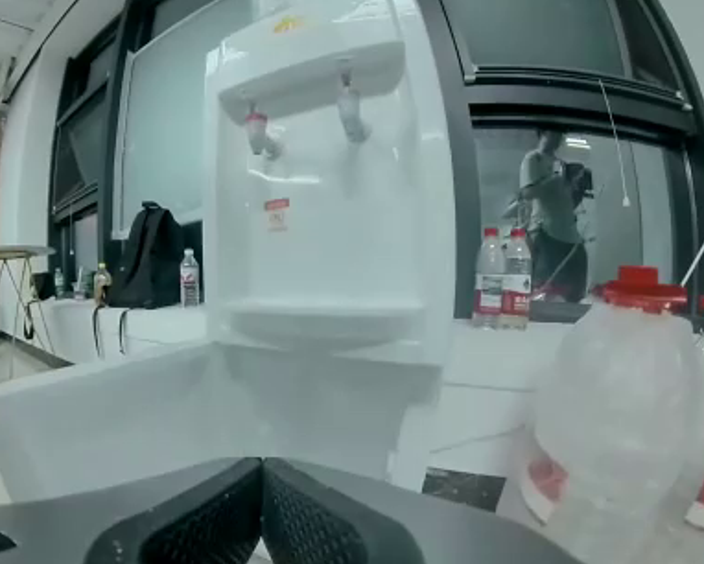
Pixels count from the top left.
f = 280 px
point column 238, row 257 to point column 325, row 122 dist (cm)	20.1
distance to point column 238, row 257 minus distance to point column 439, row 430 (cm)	-20.2
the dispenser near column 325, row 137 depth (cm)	33.0
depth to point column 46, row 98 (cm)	120.3
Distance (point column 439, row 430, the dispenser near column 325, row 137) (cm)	56.3
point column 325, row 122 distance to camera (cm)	32.8
